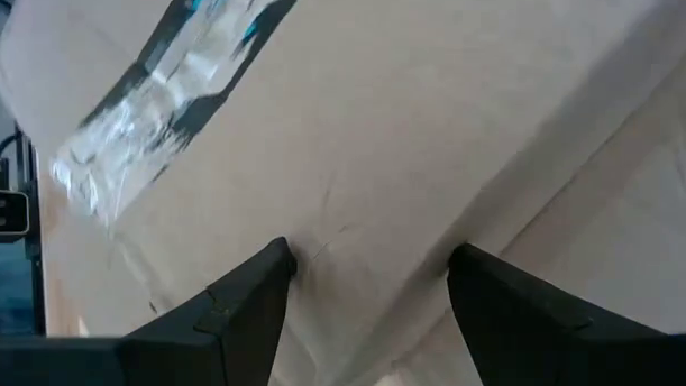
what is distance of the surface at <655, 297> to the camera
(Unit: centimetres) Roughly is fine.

15

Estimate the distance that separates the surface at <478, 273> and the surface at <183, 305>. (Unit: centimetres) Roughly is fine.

6

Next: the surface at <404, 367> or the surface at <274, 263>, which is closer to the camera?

surface at <274, 263>

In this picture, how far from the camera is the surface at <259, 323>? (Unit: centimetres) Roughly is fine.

8

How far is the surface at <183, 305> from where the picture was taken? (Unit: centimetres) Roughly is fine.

7

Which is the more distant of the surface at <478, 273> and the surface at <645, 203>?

surface at <645, 203>

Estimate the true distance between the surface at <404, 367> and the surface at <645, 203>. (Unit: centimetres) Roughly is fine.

13

